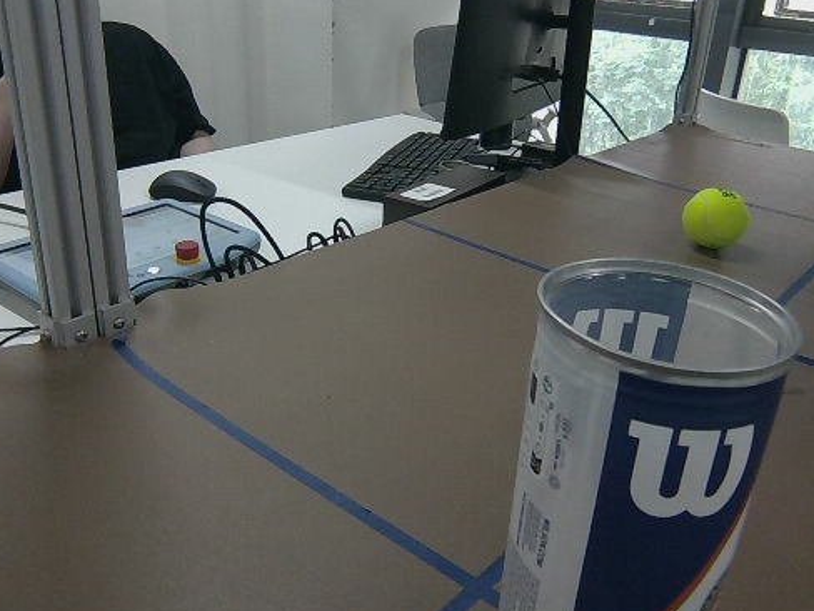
A gripper closing on the ball near (718, 212) needs an opening of about 2.6 in.
From the viewpoint of this photo, the ball near (718, 212) is 33.2 in away.
